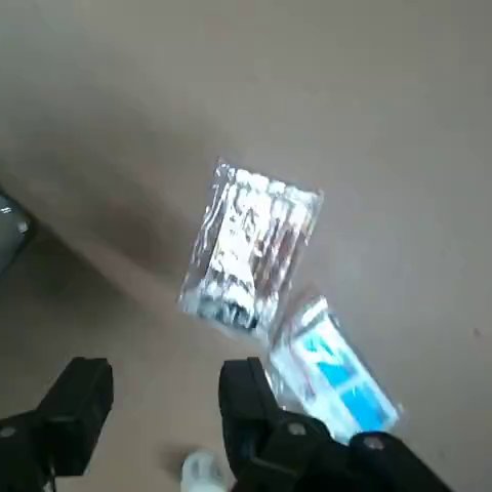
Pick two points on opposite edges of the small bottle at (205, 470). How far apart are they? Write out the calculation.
Physical size ≈ 3.0 cm
Edges: (181, 470), (221, 470)
Size in pixels = 221 - 181 = 40 px
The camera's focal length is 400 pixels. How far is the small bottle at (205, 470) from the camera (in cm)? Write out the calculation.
Depth = focal length * physical size / size in pixels = 400 * 3.0 / 40 = 30.0 cm
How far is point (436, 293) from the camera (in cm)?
27.7
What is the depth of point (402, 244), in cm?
27.0
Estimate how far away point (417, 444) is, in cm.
30.0
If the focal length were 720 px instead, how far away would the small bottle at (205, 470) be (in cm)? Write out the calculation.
Depth = focal length * physical size / size in pixels = 720 * 3.0 / 40 = 54.0 cm
